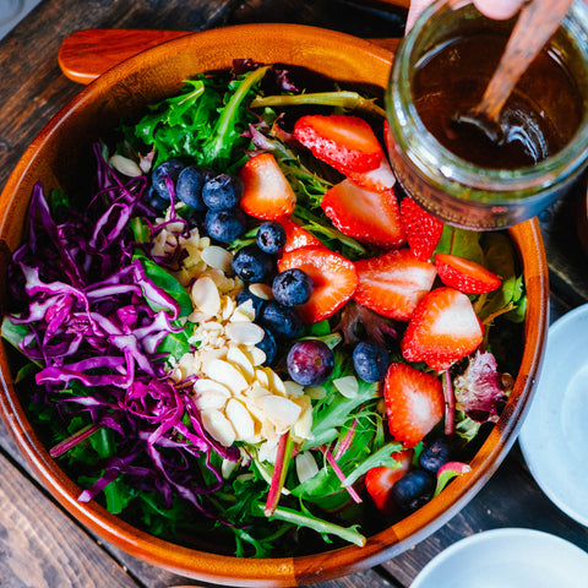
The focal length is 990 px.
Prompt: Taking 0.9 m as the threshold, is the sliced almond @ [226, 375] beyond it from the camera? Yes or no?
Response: no

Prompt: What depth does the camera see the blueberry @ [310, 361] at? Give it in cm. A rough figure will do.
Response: 40 cm

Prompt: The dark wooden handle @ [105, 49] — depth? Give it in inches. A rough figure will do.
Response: 18 in

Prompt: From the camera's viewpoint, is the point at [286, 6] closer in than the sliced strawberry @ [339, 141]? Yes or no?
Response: no

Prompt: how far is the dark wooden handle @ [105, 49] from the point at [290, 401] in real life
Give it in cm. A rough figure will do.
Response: 18 cm

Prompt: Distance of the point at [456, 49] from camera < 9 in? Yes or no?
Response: no

